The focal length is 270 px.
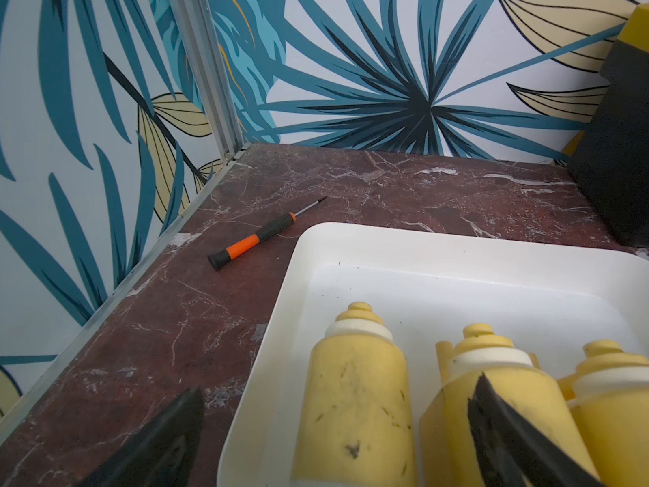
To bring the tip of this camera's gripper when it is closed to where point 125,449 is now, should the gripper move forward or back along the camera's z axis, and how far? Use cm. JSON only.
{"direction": "back", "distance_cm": 2.7}

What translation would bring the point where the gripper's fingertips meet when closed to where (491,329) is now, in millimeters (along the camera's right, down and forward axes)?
(77, -11, 33)

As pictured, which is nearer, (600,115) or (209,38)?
(600,115)

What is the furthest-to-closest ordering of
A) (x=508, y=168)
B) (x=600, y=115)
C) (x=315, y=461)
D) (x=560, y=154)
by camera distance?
(x=560, y=154), (x=508, y=168), (x=600, y=115), (x=315, y=461)

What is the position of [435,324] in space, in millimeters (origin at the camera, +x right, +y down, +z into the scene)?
(87, 59, 211)

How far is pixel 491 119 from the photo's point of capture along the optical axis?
370 mm

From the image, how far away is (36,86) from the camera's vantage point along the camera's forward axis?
23.1cm

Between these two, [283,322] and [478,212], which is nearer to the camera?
[283,322]

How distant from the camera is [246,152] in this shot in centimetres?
41.8

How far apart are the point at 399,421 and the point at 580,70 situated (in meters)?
0.438

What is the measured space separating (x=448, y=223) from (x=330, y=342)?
8.85 inches

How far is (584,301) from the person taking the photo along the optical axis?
215 mm

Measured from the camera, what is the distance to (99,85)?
0.279 meters

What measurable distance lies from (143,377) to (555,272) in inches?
12.86

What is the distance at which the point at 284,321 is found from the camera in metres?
0.199

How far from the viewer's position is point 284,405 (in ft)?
0.591

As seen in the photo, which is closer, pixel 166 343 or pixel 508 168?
pixel 166 343

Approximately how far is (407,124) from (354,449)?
40.3 cm

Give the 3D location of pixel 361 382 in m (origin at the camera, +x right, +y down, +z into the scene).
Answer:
(0.015, 0.050, 0.104)

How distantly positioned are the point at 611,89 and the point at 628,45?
36 mm

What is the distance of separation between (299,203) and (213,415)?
8.46 inches

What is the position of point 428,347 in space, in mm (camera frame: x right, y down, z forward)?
(77, 72, 199)

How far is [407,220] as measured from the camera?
11.69 inches

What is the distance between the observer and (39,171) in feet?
0.787

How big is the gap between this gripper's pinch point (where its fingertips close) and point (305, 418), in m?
0.019

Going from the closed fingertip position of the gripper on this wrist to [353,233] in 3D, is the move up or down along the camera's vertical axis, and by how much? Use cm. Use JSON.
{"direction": "up", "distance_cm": 5.9}

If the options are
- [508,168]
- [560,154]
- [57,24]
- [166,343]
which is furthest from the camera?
[560,154]
